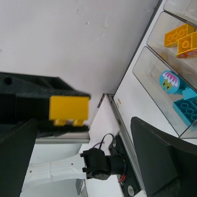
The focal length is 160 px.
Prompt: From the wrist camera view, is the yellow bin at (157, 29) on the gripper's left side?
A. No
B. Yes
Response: A.

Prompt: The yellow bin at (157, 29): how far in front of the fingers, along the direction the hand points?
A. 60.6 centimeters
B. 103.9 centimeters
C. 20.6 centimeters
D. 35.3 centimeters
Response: D.

